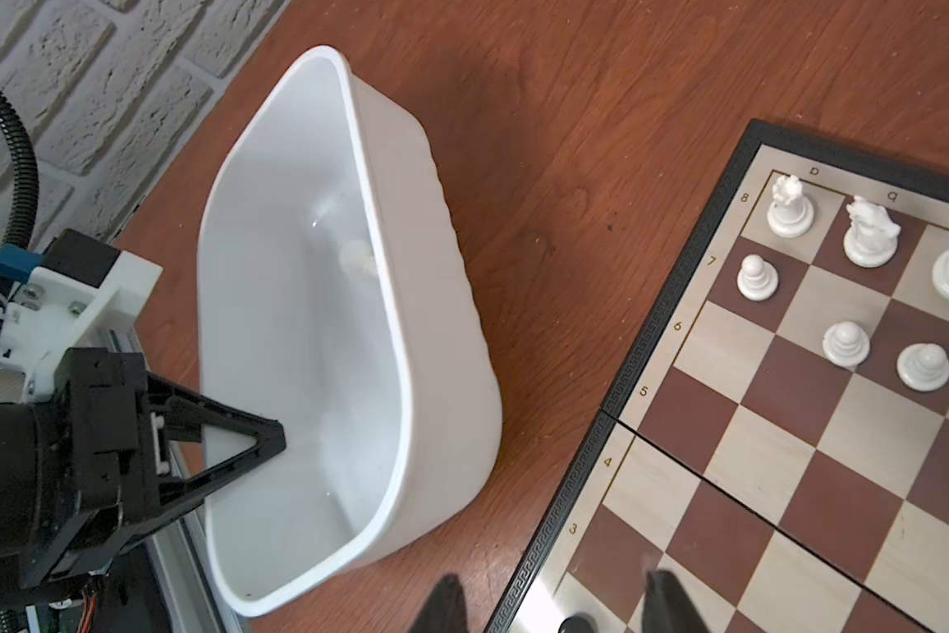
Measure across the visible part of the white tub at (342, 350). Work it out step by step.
True size ~ 22.0 cm
Edges: (338, 53), (356, 565)
Size in the image = sqrt((356 - 338)**2 + (565 - 53)**2) = 512 px
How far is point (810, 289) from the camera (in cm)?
22.8
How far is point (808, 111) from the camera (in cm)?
26.8
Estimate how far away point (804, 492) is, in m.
0.209
